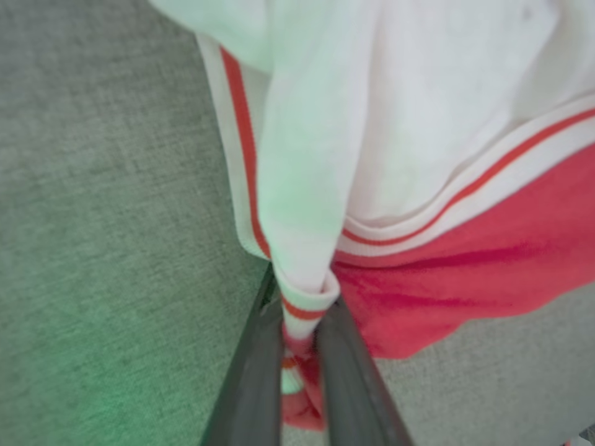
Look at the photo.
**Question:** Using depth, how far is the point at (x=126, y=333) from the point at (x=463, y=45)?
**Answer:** About 13.0 cm.

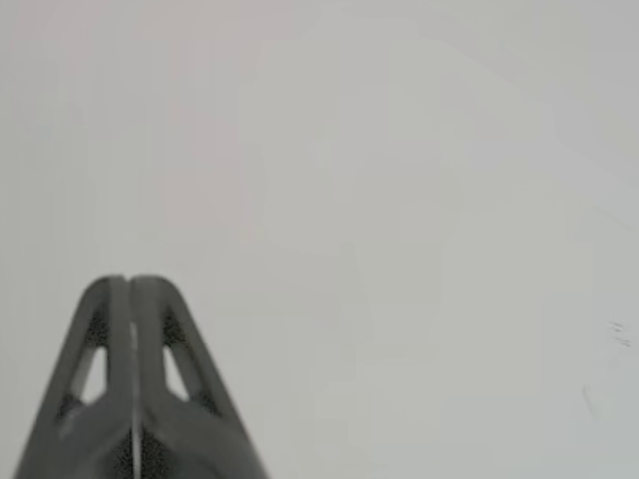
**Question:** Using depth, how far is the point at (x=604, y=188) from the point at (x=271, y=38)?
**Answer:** About 28.5 cm.

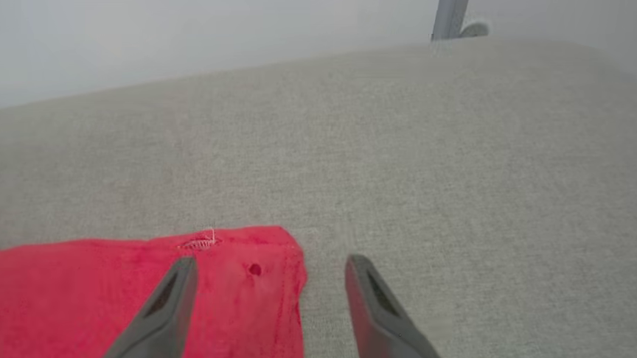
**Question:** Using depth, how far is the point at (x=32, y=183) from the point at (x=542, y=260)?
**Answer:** About 35.9 cm.

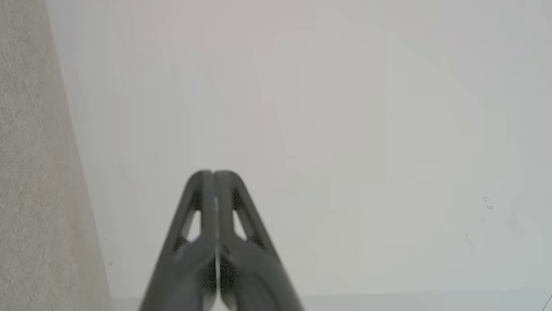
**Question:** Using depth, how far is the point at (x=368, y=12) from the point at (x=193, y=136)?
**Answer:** About 28.4 cm.

